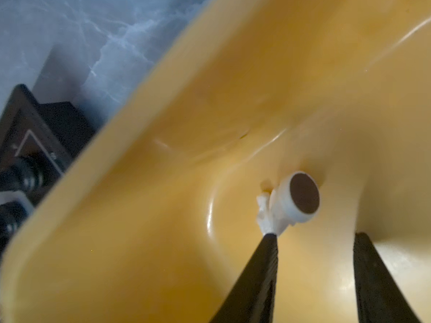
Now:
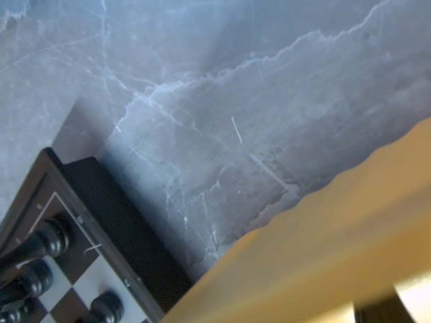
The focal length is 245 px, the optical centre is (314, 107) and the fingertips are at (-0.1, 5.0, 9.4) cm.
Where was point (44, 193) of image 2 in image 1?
[18, 131]
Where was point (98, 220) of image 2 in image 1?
[70, 155]
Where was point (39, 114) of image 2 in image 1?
[17, 64]
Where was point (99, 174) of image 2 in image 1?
[74, 117]
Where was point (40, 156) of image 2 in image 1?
[14, 92]
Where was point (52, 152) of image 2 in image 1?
[27, 90]
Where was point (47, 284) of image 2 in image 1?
[21, 224]
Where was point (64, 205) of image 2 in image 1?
[38, 143]
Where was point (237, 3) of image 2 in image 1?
out of view
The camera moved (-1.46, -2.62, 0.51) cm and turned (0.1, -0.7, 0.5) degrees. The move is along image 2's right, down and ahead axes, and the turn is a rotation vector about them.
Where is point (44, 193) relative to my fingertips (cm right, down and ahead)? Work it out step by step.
Same point in image 1: (18, 131)
Lens distortion: small
Without the rotation = (18, 131) rotated by (-0.1, 0.7, -0.5) degrees = (25, 134)
Shift in y = 134 − 193 = -59 px
Pixels from centre = 134 − 107 = 27 px
Depth = (focal length × move down − pixels from centre × move ahead) / shift = (245 × (-2.62) − 27 × 0.51) / (-59) = (-641.9 − 13.77) / (-59) = -655.67 / (-59) = 11.1 cm
Right of the camera ≈ -12.3 cm
Down from the camera ≈ 3.7 cm
Offset = (right, down, depth) − fingertips = (-12.3, 3.7, 11.1) − (-0.1, 5.0, 9.4) = (-12.2, -1.3, 1.7) cm
If I closed now, would that point be between the fingertips? no
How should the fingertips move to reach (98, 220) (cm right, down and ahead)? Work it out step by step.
Same point in image 1: (70, 155)
Lens distortion: small
Without the rotation = (70, 155) rotated by (-0.1, 0.7, -0.5) degrees = (76, 157)
Shift in y = 157 − 220 = -63 px
Pixels from centre = 157 − 107 = 50 px
Depth = (focal length × move down − pixels from centre × move ahead) / shift = (245 × (-2.62) − 50 × 0.51) / (-63) = (-641.9 − 25.5) / (-63) = -667.4 / (-63) = 10.6 cm
Right of the camera ≈ -9.4 cm
Down from the camera ≈ 4.6 cm
Offset = (right, down, depth) − fingertips = (-9.4, 4.6, 10.6) − (-0.1, 5.0, 9.4) = (-9.3, -0.4, 1.2) cm
If I closed now, would that point be between the fingertips? no
